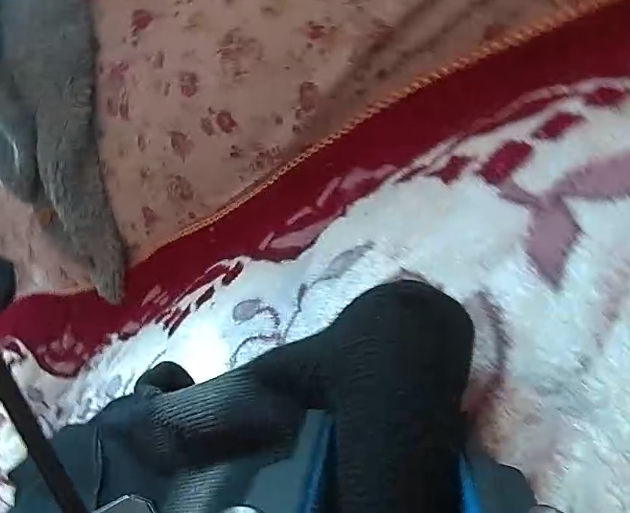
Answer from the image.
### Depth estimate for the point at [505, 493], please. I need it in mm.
About 81 mm.

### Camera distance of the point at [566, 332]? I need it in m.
0.122 m, roughly.

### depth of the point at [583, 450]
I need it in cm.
The point at [583, 450] sits about 9.6 cm away.

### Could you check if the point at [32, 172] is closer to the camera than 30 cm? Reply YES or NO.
NO.

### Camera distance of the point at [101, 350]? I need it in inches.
Roughly 22.0 in from the viewpoint.

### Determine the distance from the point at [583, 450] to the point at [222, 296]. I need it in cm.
About 27.3 cm.

